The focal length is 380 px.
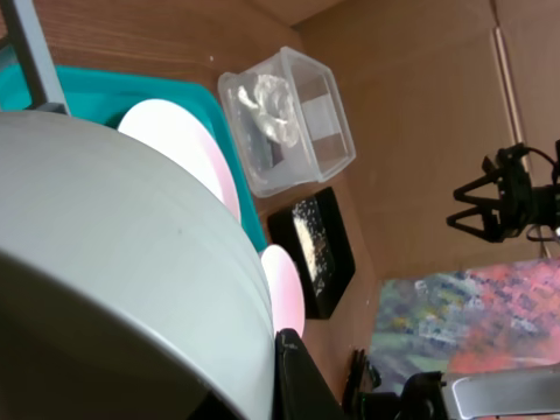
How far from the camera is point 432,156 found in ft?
3.419

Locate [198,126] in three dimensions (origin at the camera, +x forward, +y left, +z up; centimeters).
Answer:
(41.0, 8.8, 9.1)

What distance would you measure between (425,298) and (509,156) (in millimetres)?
680

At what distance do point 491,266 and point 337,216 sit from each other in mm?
569

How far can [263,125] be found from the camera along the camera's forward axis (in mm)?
572

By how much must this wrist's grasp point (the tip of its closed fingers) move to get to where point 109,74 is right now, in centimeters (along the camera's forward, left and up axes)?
(22.6, 14.4, 15.1)

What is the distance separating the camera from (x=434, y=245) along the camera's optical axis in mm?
1101

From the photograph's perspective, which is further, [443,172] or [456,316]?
[456,316]

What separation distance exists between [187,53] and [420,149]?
2.488ft

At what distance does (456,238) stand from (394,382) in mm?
536

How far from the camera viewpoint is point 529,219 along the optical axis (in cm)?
53.1

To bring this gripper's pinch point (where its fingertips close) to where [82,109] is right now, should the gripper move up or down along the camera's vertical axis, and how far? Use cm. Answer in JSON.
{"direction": "up", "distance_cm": 11.5}

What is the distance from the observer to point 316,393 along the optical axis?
0.204 feet

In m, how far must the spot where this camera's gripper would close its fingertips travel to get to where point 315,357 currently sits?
0.551

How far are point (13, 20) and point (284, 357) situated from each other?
184 millimetres

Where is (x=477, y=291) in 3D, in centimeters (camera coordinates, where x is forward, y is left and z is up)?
(110.1, -56.9, -23.4)

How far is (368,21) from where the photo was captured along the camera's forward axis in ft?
3.289

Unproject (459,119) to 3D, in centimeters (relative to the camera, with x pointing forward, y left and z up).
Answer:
(99.9, -46.7, 23.6)

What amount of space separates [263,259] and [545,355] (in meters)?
1.079

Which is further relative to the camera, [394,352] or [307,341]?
[394,352]

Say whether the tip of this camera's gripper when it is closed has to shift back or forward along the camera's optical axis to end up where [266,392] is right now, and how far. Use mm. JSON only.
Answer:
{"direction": "back", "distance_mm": 29}

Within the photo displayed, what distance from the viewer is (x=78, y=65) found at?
314 millimetres

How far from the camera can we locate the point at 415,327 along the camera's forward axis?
1.189 m

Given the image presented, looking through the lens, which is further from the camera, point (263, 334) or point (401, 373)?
point (401, 373)

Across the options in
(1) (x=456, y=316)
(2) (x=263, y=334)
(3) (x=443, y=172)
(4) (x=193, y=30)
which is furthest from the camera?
(1) (x=456, y=316)

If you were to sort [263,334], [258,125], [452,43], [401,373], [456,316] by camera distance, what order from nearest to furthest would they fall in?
[263,334] → [258,125] → [452,43] → [456,316] → [401,373]

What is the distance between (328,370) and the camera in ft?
2.093
